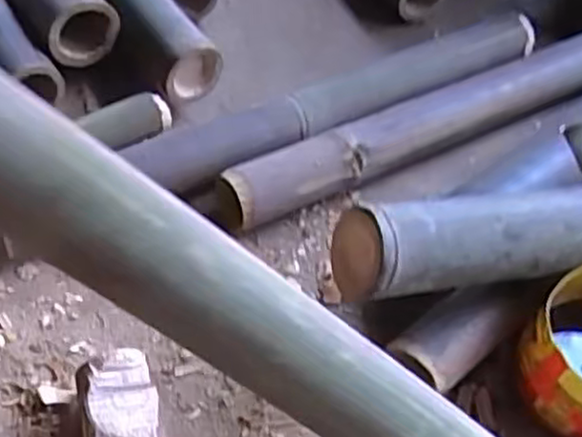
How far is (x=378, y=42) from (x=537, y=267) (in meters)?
0.415

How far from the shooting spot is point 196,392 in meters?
0.614

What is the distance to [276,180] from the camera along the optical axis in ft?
2.299

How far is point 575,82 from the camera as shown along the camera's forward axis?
851 mm

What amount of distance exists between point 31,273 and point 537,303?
0.456 meters

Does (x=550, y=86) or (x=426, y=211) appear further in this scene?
(x=550, y=86)

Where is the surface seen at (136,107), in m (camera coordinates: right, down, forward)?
(-0.162, -0.116, 0.745)

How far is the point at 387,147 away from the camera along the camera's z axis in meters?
0.740

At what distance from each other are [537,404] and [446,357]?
0.093m

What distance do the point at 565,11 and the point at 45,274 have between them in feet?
2.257

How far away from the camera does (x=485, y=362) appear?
2.095ft

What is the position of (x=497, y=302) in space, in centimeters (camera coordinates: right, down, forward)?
(17.4, 7.4, 64.5)

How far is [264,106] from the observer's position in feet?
2.479

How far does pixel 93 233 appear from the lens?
1.038 ft

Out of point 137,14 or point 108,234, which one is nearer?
point 108,234

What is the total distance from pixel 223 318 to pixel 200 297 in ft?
0.054

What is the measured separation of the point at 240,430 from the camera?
1.961 ft

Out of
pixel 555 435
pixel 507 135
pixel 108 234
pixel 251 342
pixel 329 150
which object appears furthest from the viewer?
pixel 507 135

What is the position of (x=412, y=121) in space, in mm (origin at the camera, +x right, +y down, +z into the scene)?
(118, -95, 756)

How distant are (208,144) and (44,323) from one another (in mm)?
237

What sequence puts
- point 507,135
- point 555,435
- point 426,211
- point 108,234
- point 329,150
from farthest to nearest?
point 507,135, point 329,150, point 555,435, point 426,211, point 108,234

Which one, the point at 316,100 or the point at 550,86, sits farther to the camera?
the point at 550,86

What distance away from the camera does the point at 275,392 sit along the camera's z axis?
0.387 metres
